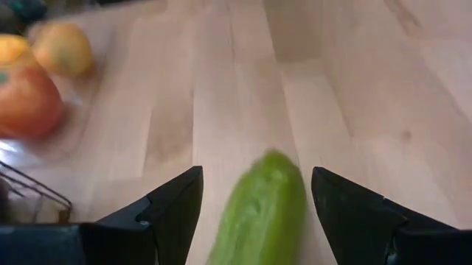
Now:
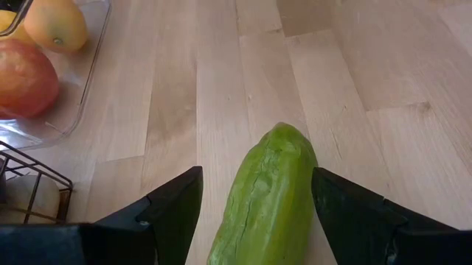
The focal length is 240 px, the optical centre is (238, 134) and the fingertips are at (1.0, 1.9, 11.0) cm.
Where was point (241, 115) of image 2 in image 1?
[235, 142]
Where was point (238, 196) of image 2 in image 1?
[229, 221]
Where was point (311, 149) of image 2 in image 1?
[300, 176]
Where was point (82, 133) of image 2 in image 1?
[83, 154]
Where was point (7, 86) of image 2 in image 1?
[13, 109]
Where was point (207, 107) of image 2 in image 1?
[203, 132]
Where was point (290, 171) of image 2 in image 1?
[278, 199]
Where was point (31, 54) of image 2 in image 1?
[39, 80]
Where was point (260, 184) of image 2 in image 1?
[250, 209]
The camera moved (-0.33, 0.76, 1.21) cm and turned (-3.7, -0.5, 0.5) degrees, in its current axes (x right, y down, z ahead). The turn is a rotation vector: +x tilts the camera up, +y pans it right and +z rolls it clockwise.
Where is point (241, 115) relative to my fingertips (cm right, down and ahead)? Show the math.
In image 1: (235, 142)
Lens distortion: small, but the parallax is too slight for a reliable depth
Estimated depth ~ 21.0 cm
Right of the camera = (x - centre x) * depth / focal length = (241 - 238) * 21.0 / 240 = 0.3 cm
Down from the camera = (y - centre y) * depth / focal length = (115 - 134) * 21.0 / 240 = -1.7 cm
From the fingertips = (right, down, depth) - fingertips = (0.3, -1.7, 21.0) - (1.0, 1.9, 11.0) = (-0.7, -3.6, 10.0) cm
Would closing now pinch that exact spot? no
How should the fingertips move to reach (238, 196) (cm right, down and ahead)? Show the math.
In image 1: (229, 221)
Lens distortion: small
Without the rotation = (229, 221) rotated by (3.7, 0.5, -0.5) degrees = (232, 204)
Parallax in y = 204 - 196 = 8 px, too small to triangulate
Estimated depth ~ 13.4 cm
Right of the camera = (x - centre x) * depth / focal length = (238 - 238) * 13.4 / 240 = 0.0 cm
Down from the camera = (y - centre y) * depth / focal length = (196 - 134) * 13.4 / 240 = 3.5 cm
From the fingertips = (right, down, depth) - fingertips = (0.0, 3.5, 13.4) - (1.0, 1.9, 11.0) = (-1.0, 1.6, 2.4) cm
Would closing now pinch that exact spot? no
